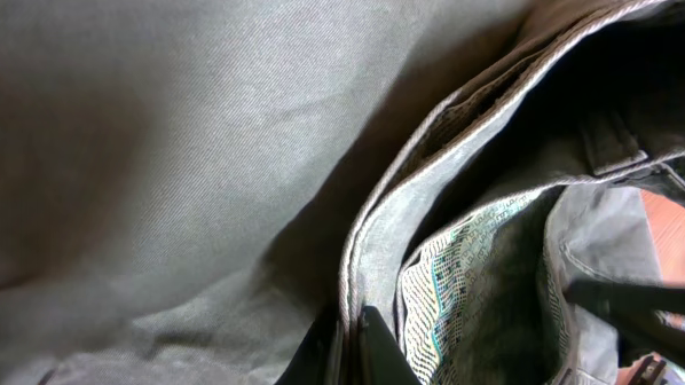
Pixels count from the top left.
Query: For this image, determine the depth of the spot at pixel <323, 243>.
[1] 216 mm
[2] 113 mm
[3] 790 mm
[4] 413 mm
Result: [2] 113 mm
Query: Quick one: depth of the spot at pixel <133, 219>?
[1] 61 mm
[2] 86 mm
Result: [2] 86 mm
Query: what depth is the spot at pixel <307, 267> at
[1] 73 mm
[2] 113 mm
Result: [2] 113 mm
Query: How far is the spot at pixel <479, 358> from me, looking through this camera?
[1] 80 mm
[2] 114 mm
[3] 163 mm
[4] 56 mm
Result: [3] 163 mm
Query: What's the camera's distance to the spot at pixel <182, 195>?
[1] 88 mm
[2] 157 mm
Result: [1] 88 mm
Query: What is the distance between the camera and the spot at pixel <251, 224>?
[1] 28 mm
[2] 53 mm
[3] 101 mm
[4] 15 mm
Result: [3] 101 mm
Query: In this photo, does the spot at pixel <387, 280> lie less than 200 mm from the point the shot was taken from?
[1] No
[2] Yes
Result: [2] Yes
